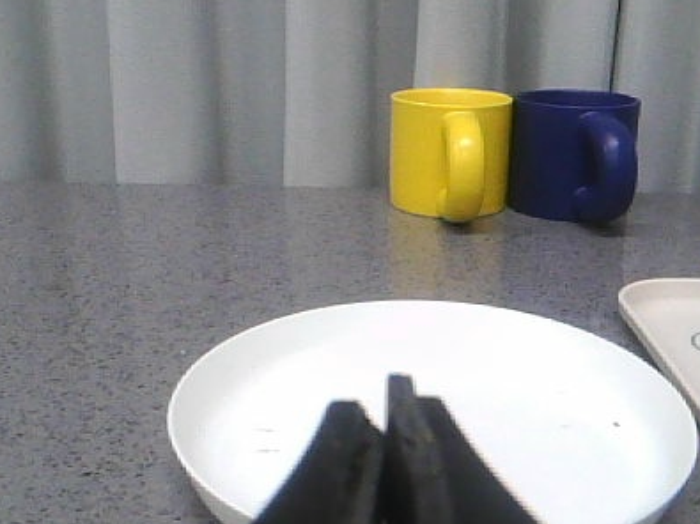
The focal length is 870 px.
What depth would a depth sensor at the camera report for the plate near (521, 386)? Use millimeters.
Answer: 357 millimeters.
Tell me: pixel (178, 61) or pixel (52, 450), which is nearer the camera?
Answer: Pixel (52, 450).
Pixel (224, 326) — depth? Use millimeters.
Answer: 430 millimeters.
